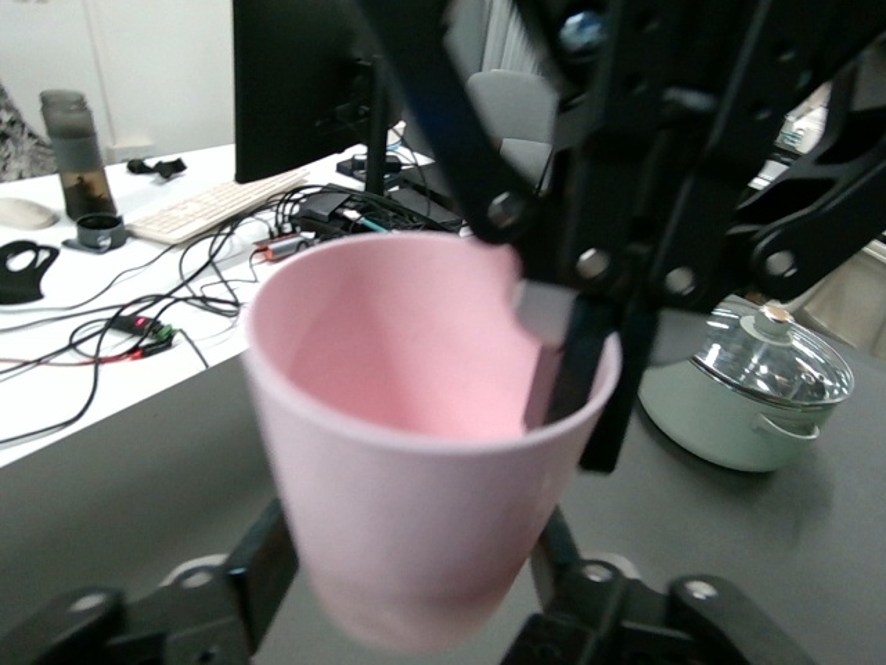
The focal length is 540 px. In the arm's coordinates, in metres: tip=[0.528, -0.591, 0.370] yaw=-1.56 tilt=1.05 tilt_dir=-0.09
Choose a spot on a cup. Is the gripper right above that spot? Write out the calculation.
Cup: at (403, 417)
Spot straight below the gripper: below the picture
Error right in the picture ≈ -0.009 m
Error up in the picture ≈ 0.018 m
Picture right, in the arm's axes = (cos(yaw), sin(yaw)) = (cos(-1.56), sin(-1.56)) = (0.011, -1.000)
Picture up, in the arm's axes = (-sin(yaw), cos(yaw)) = (1.000, 0.011)
Move = error right × picture right + error up × picture up = -0.009 × (0.011, -1.000) + 0.018 × (1.000, 0.011) = (0.018, 0.009) m
New position = tip + move = (0.528, -0.591) + (0.018, 0.009) = (0.546, -0.582) m
Length of the move = √(0.018² + 0.009²) = 0.02012 m
Lined up (within 0.02 m)? 0.02012 ≥ 0.02, so no
